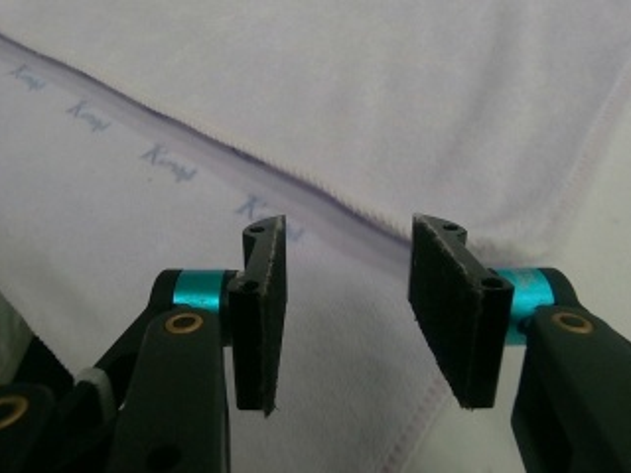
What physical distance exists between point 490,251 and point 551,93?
85 mm

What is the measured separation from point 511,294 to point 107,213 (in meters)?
0.138

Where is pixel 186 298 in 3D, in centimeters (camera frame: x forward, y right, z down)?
(7.7, -2.4, 1.1)

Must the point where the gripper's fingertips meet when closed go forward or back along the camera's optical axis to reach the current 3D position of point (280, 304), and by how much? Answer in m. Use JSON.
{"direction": "back", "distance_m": 0.024}

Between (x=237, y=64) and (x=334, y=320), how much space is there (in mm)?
137

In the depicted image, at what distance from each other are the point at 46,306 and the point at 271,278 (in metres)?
0.108

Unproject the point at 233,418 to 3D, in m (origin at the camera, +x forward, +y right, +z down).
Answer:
(0.112, -0.022, 0.048)

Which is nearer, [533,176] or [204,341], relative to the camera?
[204,341]

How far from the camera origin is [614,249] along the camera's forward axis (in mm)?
135

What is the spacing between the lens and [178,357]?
0.060 m

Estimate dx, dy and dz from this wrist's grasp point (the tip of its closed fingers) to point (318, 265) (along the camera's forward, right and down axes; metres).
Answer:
(0.026, -0.005, 0.003)

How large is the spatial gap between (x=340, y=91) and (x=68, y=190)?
0.118m

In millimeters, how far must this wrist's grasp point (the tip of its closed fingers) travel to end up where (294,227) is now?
38

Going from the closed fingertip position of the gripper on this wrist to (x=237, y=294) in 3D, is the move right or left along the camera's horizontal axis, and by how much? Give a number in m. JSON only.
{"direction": "left", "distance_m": 0.019}

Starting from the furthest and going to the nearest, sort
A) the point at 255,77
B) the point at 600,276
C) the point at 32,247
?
the point at 255,77, the point at 32,247, the point at 600,276

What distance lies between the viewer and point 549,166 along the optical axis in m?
0.155

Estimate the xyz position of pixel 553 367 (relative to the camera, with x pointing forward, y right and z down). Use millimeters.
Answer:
(61, 33, 19)

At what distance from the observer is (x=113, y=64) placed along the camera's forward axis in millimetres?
210

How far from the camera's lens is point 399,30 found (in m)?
0.209

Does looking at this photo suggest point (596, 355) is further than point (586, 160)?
No

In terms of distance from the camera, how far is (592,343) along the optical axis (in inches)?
2.51

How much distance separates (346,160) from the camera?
0.533 ft

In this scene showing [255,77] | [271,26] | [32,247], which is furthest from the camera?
[271,26]

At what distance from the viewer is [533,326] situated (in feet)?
0.228

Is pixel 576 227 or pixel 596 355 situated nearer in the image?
pixel 596 355

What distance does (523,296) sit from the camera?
0.077m

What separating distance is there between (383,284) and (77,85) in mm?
174
